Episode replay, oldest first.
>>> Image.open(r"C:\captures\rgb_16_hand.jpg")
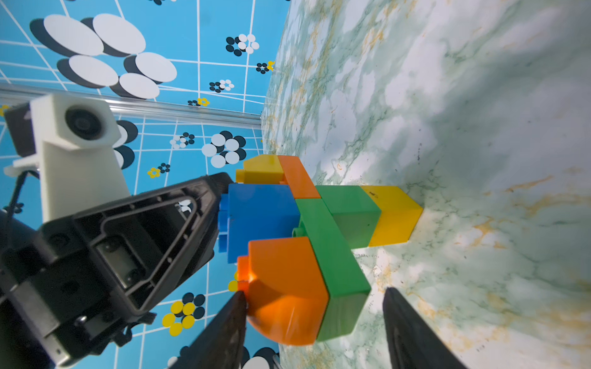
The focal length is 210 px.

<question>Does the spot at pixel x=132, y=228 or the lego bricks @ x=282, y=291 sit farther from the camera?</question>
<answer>Checking the spot at pixel x=132, y=228 against the lego bricks @ x=282, y=291, the farther from the camera turns out to be the spot at pixel x=132, y=228.</answer>
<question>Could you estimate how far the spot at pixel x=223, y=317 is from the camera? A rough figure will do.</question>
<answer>The camera sees the spot at pixel x=223, y=317 at a depth of 74 millimetres.</answer>
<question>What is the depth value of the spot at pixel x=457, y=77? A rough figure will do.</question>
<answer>In this image, the depth of the spot at pixel x=457, y=77 is roughly 129 millimetres.</answer>
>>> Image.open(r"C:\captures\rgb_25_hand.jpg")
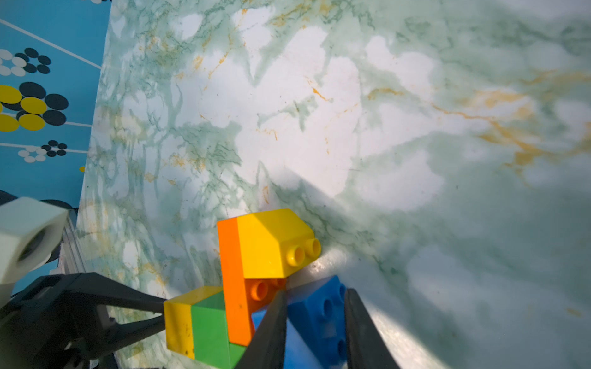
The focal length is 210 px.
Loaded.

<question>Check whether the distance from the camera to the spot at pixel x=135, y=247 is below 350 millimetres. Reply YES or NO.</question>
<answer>YES.</answer>
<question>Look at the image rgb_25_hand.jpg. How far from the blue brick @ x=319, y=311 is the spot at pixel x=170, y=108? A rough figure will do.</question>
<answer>The spot at pixel x=170, y=108 and the blue brick @ x=319, y=311 sit about 230 millimetres from each other.</answer>
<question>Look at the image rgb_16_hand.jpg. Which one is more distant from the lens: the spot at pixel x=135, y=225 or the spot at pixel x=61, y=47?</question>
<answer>Of the spot at pixel x=135, y=225 and the spot at pixel x=61, y=47, the more distant from the viewpoint is the spot at pixel x=61, y=47.</answer>
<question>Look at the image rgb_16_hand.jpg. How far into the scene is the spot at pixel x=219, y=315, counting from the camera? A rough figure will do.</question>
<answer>In camera coordinates, the spot at pixel x=219, y=315 has a depth of 75 millimetres.</answer>
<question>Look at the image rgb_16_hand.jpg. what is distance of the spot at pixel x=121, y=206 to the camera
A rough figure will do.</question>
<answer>From the lens, the spot at pixel x=121, y=206 is about 128 millimetres away.</answer>
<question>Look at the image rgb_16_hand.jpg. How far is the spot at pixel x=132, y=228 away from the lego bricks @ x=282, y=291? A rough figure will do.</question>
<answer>As the crow flies, the spot at pixel x=132, y=228 to the lego bricks @ x=282, y=291 is 110 millimetres.</answer>
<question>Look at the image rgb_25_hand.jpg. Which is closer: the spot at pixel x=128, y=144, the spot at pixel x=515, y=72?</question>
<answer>Depth-wise, of the spot at pixel x=128, y=144 and the spot at pixel x=515, y=72, the nearer is the spot at pixel x=515, y=72.</answer>
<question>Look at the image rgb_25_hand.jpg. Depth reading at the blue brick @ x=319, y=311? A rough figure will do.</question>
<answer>The photo places the blue brick @ x=319, y=311 at a depth of 90 millimetres.</answer>
